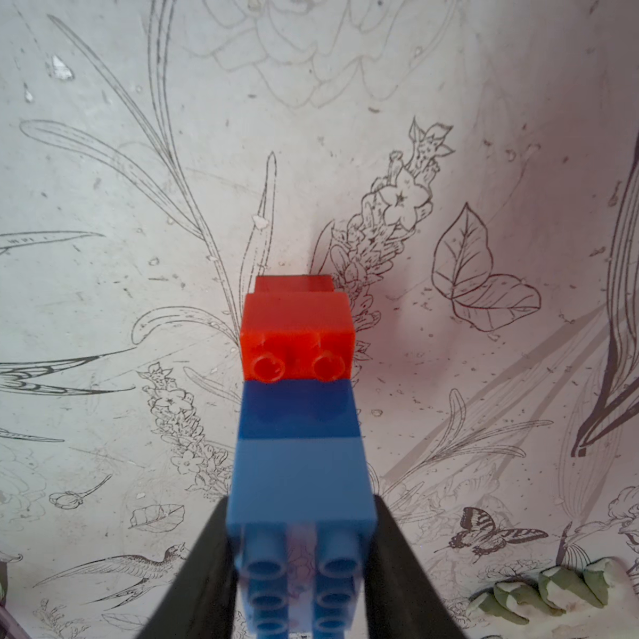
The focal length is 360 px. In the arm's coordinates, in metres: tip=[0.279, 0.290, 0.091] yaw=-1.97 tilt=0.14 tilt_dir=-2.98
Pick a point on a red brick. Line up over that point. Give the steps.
Red brick: at (297, 332)
Going straight down, the gripper lands at: (301, 518)
Offset right in the picture ≈ 0.001 m
Offset up in the picture ≈ 0.035 m
Picture right, in the arm's axes = (cos(yaw), sin(yaw)) = (cos(-1.97), sin(-1.97)) = (-0.389, -0.921)
Picture up, in the arm's axes = (-sin(yaw), cos(yaw)) = (0.921, -0.389)
Move = offset right × picture right + offset up × picture up = 0.001 × (-0.389, -0.921) + 0.035 × (0.921, -0.389) = (0.032, -0.015) m
Goal = tip + move = (0.279, 0.290) + (0.032, -0.015) = (0.311, 0.275) m
Distance to move = √(0.032² + (-0.015)²) = 0.035 m
Lined up before moving (within 0.02 m)? 0.035 ≥ 0.02, so no
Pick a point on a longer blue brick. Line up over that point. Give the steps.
Longer blue brick: at (300, 476)
Going straight down, the gripper lands at: (301, 518)
Offset right in the picture ≈ 0.000 m
Offset up in the picture ≈ 0.018 m
Picture right, in the arm's axes = (cos(yaw), sin(yaw)) = (cos(-1.97), sin(-1.97)) = (-0.389, -0.921)
Picture up, in the arm's axes = (-sin(yaw), cos(yaw)) = (0.921, -0.389)
Move = offset right × picture right + offset up × picture up = 0.000 × (-0.389, -0.921) + 0.018 × (0.921, -0.389) = (0.017, -0.007) m
Goal = tip + move = (0.279, 0.290) + (0.017, -0.007) = (0.296, 0.283) m
Distance to move = √(0.017² + (-0.007)²) = 0.018 m
Lined up before moving (within 0.02 m)? 0.018 < 0.02, so yes
